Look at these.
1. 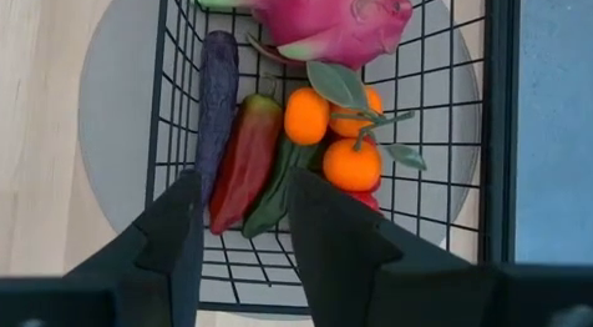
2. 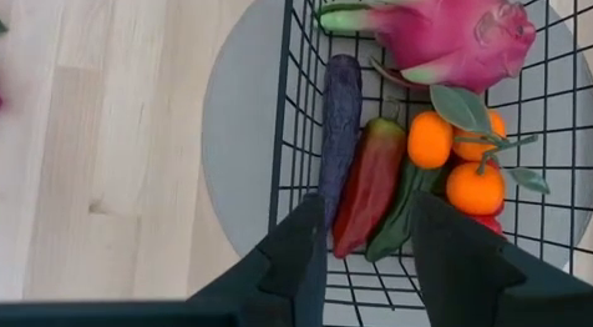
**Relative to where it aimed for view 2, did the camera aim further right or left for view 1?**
right

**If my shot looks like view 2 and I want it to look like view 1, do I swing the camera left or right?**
right

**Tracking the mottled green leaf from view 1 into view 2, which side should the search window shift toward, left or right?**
right

